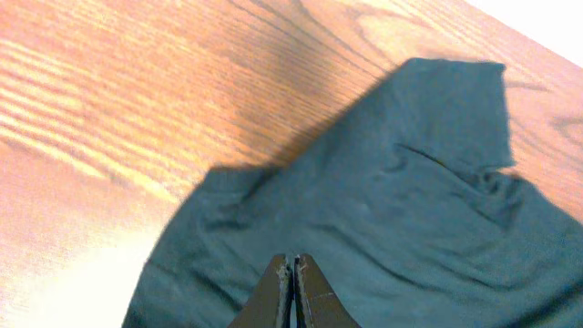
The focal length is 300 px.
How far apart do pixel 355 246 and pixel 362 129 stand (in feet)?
0.39

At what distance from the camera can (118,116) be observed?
0.25 m

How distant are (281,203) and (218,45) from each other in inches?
6.39

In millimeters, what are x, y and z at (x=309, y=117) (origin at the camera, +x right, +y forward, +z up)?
(15, 295, 47)

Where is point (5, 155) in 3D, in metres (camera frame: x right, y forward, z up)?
(-0.222, 0.226, 0.007)

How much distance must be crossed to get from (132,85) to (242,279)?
0.20 meters

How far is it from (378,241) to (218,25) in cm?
26.3

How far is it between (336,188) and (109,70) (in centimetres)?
23.0

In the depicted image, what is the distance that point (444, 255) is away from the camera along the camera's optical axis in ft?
1.02

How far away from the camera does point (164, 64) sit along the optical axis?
266mm

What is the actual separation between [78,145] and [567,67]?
22.90 inches

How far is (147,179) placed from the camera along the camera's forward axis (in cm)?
24.9

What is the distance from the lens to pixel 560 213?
14.24 inches

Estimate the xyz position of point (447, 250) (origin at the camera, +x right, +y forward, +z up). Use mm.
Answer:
(164, 314, -91)

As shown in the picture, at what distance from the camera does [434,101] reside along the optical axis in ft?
1.10

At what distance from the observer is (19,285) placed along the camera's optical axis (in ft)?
0.71

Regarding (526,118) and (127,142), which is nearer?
(127,142)

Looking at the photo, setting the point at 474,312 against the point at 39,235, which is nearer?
the point at 39,235

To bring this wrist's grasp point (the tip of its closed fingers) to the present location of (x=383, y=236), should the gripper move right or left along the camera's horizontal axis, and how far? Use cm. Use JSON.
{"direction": "right", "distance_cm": 9.0}

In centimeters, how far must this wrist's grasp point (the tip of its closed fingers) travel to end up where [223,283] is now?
18.2

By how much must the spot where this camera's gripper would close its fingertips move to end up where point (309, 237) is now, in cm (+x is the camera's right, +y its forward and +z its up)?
(1.5, 18.3, -3.4)

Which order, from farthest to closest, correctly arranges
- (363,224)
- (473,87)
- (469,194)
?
(473,87) > (469,194) > (363,224)

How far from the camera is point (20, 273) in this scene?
0.22 m

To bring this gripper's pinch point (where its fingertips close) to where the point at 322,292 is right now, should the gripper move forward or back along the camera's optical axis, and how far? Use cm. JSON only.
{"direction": "back", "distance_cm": 2.9}

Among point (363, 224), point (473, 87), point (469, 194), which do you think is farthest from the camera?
point (473, 87)

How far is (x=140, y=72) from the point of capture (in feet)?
0.85

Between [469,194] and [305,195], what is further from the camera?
[469,194]
